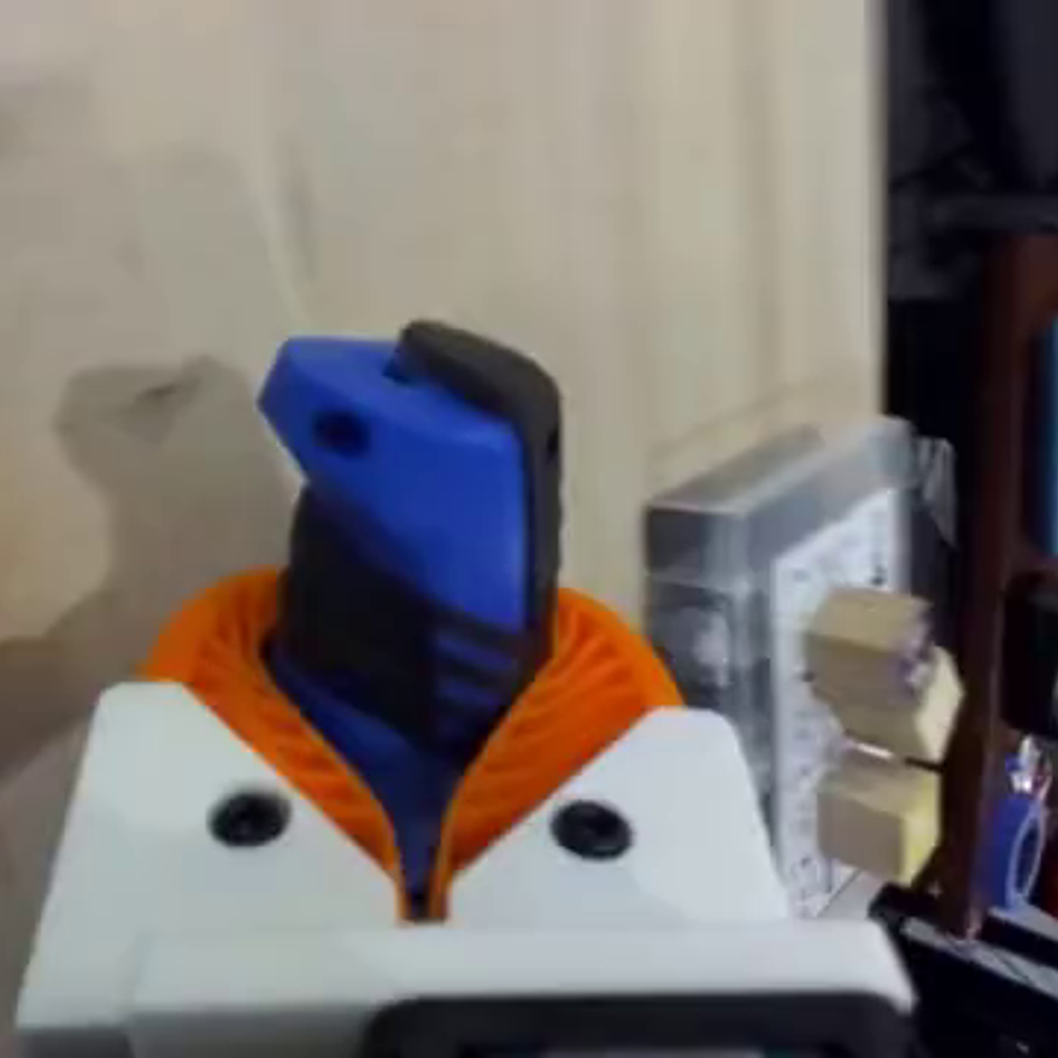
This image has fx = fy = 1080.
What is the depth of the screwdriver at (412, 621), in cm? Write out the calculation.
Actual size ≈ 4.2 cm
Endpoints: (274, 621), (551, 621)
Size in pixels = 551 − 274 = 277 px
Depth = focal length × actual size / size in pixels = 1080 × 4.2 / 277 = 16.4 cm
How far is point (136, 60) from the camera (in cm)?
19.8
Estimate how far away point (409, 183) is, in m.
0.25
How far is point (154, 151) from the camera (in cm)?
20.3
